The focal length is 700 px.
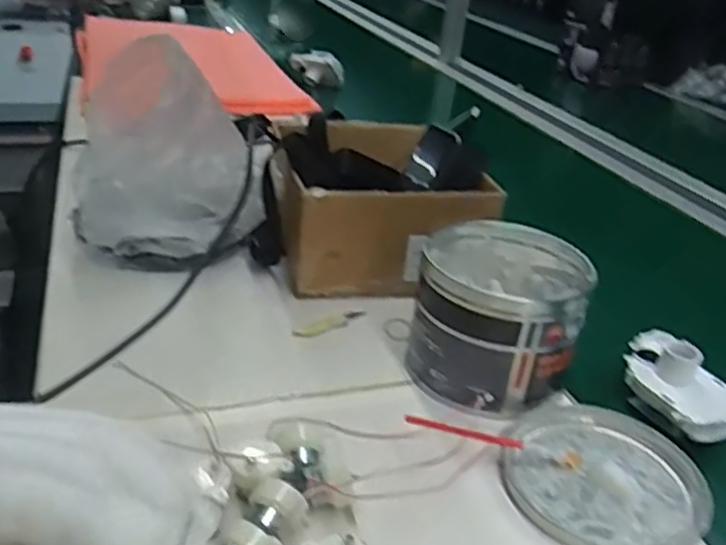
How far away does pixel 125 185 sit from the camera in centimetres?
57.4

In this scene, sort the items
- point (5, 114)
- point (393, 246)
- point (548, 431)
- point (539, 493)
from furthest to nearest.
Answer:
point (5, 114) → point (393, 246) → point (548, 431) → point (539, 493)

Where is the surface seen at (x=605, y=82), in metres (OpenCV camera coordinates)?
(0.566, -0.443, 1.625)

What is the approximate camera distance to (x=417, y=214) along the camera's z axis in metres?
0.610

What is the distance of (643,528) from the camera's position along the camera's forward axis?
430 mm

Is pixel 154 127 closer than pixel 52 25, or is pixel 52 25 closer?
pixel 154 127

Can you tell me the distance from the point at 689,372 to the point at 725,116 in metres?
1.263

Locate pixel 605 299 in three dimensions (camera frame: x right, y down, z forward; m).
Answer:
(0.373, 0.042, 1.073)

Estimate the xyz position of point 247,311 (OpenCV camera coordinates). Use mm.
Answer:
(-102, 35, 619)

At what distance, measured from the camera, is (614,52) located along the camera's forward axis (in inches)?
62.31

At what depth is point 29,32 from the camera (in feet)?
5.458

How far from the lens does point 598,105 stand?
5.429ft

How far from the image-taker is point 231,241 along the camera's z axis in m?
0.660

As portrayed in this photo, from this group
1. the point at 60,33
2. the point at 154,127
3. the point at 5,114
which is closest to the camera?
the point at 154,127

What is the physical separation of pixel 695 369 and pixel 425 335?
0.206 meters

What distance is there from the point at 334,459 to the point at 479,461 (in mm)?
102

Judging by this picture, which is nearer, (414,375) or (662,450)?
(662,450)

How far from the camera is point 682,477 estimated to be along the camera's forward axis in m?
0.465

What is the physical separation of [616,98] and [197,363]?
4.635 ft

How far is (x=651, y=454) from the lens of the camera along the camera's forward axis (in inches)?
19.17

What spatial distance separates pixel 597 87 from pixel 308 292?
124.8 centimetres

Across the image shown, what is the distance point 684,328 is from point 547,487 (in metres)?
0.614

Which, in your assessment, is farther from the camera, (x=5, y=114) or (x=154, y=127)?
(x=5, y=114)
